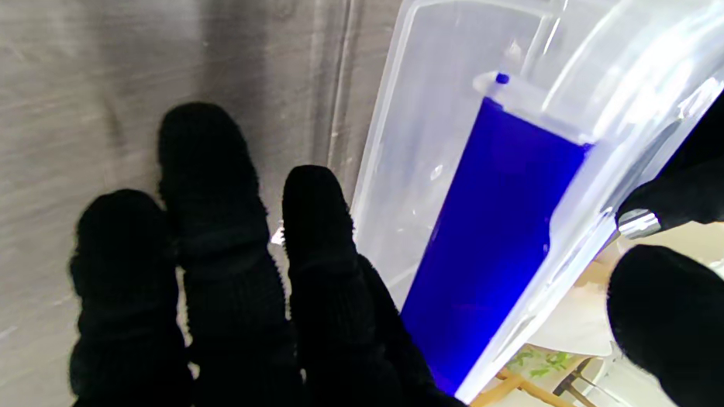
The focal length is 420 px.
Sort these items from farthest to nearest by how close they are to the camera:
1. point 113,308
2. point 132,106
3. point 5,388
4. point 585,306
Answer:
point 585,306, point 5,388, point 132,106, point 113,308

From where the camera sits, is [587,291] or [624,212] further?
[587,291]

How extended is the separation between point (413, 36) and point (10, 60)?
0.387ft

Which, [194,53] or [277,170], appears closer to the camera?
[194,53]

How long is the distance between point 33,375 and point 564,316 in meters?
0.69

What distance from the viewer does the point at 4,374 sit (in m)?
0.12

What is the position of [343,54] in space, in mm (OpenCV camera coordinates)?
(-6, -50, 143)

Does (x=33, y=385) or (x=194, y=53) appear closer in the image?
(x=194, y=53)

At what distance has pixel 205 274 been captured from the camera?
0.08 metres

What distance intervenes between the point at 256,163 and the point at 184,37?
0.161ft

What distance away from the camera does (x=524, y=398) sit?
54.6 cm

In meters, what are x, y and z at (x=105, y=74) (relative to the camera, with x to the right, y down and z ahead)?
(-0.062, -0.031, 0.098)

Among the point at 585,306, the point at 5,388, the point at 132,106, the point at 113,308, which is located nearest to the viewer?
the point at 113,308

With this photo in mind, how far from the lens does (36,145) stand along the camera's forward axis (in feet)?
0.32

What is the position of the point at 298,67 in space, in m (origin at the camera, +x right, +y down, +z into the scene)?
(-0.020, -0.043, 0.134)

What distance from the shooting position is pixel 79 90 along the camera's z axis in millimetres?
97

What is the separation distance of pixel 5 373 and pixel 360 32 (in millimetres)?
158

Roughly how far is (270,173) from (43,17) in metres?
0.08

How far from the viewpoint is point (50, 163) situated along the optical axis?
0.10m

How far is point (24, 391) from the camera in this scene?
0.13m

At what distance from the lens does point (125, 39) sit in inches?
3.82

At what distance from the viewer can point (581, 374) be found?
0.58m

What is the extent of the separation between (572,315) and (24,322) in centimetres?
71.4
